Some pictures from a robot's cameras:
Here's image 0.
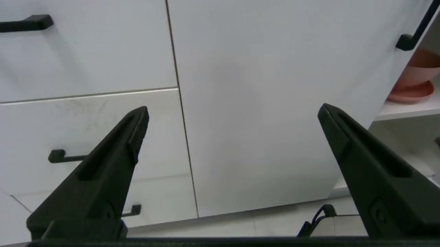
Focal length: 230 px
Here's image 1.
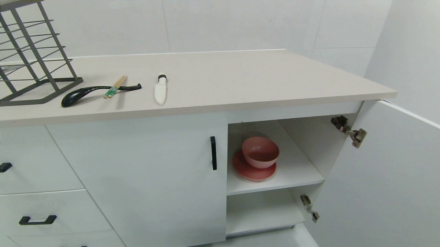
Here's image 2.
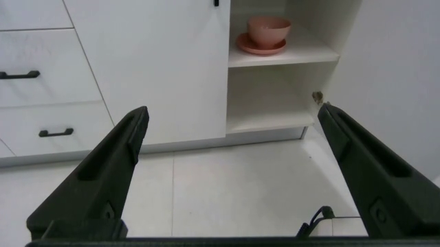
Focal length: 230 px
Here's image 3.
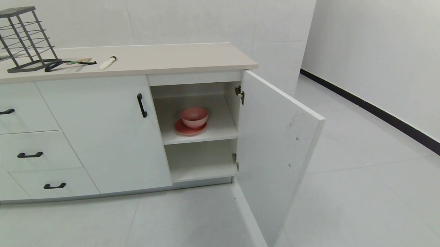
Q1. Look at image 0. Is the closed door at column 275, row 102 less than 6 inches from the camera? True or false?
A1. False.

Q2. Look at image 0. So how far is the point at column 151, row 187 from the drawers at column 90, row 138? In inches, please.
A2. 6.7

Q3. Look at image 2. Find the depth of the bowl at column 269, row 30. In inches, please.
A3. 27.1

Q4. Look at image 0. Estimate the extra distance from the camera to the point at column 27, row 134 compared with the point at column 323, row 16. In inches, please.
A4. 2.5

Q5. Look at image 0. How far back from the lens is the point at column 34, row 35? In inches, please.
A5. 10.4

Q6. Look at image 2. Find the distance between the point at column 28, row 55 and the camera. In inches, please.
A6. 22.7

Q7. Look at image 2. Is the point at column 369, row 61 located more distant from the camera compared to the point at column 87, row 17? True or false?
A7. True.

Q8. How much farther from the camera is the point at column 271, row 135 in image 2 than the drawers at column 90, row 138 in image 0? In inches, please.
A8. 22.6

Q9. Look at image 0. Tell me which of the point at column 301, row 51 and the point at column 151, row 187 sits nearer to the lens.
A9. point at column 301, row 51

